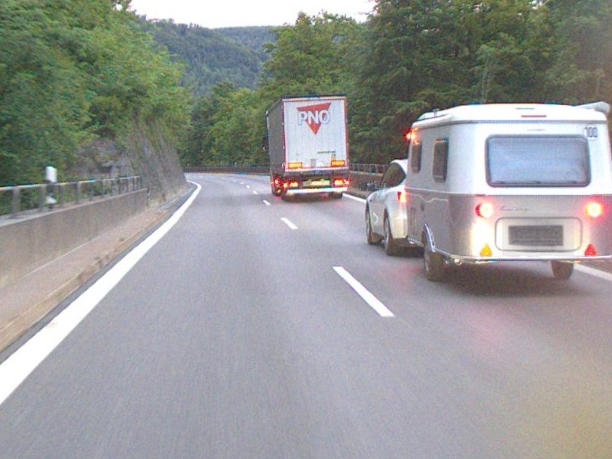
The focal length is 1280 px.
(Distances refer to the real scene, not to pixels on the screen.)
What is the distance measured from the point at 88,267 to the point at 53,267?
1.68 feet

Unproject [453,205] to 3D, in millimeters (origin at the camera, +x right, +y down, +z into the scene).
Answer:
(1790, -277, 15543)

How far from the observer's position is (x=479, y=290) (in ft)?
48.2

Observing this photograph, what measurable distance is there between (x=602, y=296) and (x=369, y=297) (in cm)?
270

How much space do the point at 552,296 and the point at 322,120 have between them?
34.5 meters

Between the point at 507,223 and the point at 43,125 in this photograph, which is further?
the point at 43,125

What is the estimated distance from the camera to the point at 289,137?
160ft

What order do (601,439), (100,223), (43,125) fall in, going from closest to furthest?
(601,439), (100,223), (43,125)

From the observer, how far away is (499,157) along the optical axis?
14.5 meters

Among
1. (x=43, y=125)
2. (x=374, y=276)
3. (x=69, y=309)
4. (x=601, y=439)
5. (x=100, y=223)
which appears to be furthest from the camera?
(x=43, y=125)

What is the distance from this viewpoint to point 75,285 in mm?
15730

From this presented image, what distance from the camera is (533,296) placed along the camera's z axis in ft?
49.6

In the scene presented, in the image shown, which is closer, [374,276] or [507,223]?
[507,223]

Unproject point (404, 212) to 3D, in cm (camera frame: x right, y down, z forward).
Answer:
(159, -26, 2071)

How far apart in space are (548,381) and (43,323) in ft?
17.6

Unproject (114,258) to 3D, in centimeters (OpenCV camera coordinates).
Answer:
(-320, 46, 2114)

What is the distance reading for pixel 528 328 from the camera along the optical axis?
1229 cm

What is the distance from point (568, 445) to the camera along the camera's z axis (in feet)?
23.7

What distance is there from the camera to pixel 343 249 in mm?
23477

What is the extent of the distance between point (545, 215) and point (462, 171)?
3.56 feet

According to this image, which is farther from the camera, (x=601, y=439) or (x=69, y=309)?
(x=69, y=309)

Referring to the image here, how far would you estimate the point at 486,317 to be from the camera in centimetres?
1306

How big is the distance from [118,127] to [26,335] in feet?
124
